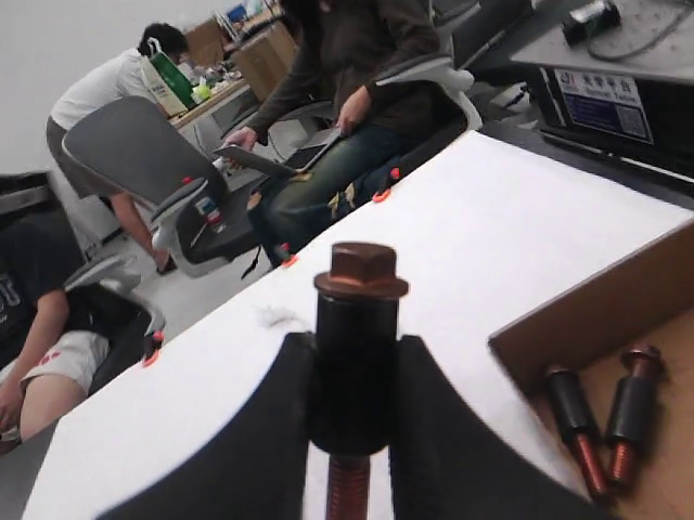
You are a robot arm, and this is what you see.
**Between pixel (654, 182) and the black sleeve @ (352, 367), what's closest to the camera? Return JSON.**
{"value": "black sleeve @ (352, 367)"}

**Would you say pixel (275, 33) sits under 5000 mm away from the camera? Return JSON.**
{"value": true}

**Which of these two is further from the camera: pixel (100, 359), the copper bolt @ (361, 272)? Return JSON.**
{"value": "pixel (100, 359)"}

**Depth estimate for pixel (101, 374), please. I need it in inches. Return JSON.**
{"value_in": 56.0}

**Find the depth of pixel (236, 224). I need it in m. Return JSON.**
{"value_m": 1.981}

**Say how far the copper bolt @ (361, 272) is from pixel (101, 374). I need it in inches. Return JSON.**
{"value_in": 59.6}

